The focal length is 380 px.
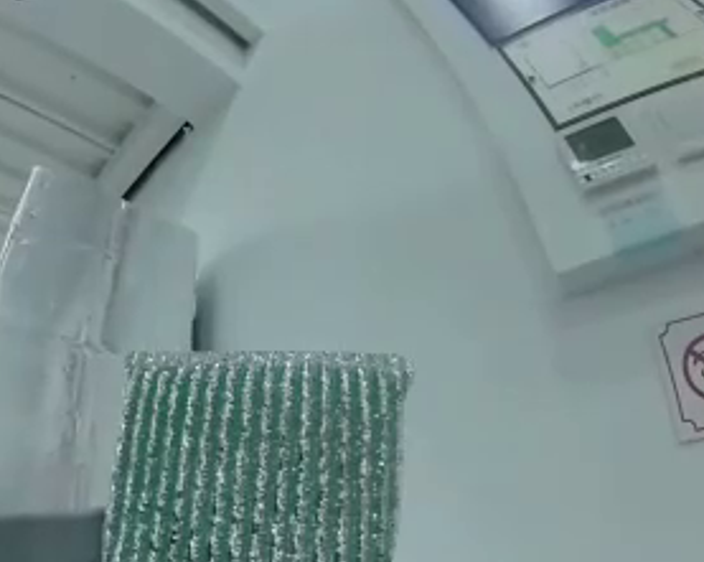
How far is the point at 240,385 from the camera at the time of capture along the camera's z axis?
9.4cm

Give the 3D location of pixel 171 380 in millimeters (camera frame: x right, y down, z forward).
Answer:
(-47, 25, 91)

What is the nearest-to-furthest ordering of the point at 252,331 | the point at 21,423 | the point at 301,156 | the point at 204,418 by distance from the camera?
the point at 204,418 → the point at 21,423 → the point at 252,331 → the point at 301,156

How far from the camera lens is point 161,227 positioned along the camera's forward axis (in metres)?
0.71

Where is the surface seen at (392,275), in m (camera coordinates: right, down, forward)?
(0.059, -0.008, 0.576)

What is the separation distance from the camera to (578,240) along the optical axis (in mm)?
411

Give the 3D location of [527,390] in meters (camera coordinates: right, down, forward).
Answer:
(0.195, 0.110, 0.411)

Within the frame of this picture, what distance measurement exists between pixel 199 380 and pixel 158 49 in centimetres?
131.8

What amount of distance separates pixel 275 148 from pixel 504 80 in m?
0.53

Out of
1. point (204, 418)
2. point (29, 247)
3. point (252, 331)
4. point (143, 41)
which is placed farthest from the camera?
point (143, 41)

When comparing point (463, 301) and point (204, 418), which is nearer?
point (204, 418)

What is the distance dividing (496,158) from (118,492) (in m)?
0.60

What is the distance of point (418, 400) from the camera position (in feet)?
1.54

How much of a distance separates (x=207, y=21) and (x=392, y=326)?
1335 millimetres

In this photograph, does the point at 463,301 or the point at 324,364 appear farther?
the point at 463,301

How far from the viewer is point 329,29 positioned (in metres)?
1.04

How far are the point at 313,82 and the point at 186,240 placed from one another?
51.1cm

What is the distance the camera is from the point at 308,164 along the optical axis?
2.652ft

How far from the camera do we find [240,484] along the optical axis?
82 millimetres

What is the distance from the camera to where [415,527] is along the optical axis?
391 millimetres

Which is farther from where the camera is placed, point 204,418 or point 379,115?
point 379,115

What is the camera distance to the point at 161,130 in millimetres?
1331

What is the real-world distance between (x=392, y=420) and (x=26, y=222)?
0.66m
